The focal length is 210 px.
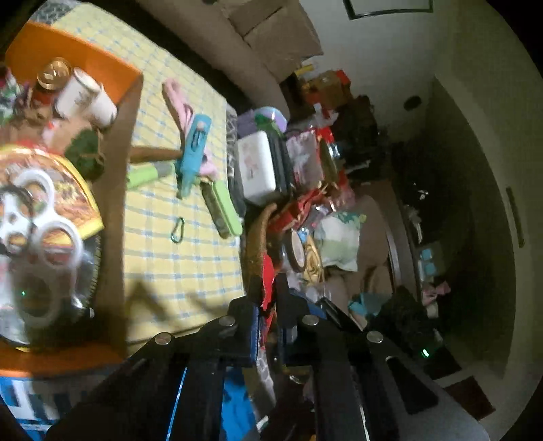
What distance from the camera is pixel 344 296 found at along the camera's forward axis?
1.490 m

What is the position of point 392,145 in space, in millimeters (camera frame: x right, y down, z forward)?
(2092, -1330, 2851)

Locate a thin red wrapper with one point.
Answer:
[267,288]

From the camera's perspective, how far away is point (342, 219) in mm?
1339

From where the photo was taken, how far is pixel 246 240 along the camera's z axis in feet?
1.433

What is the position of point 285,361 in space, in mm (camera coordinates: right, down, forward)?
(7, 51, 65)

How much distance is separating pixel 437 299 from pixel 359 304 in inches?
41.57

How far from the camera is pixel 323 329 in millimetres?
75

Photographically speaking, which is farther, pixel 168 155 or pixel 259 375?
pixel 259 375

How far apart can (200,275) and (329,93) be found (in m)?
2.117

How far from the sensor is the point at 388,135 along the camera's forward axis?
2.748 meters

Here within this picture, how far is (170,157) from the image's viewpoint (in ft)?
1.003

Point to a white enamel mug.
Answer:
(86, 96)

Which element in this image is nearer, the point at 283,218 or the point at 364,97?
the point at 283,218

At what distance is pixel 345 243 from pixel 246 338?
1352 millimetres

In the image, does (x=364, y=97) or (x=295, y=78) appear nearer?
(x=295, y=78)

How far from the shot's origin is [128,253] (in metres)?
0.218

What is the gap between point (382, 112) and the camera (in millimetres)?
2246

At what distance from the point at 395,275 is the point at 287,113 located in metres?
1.596
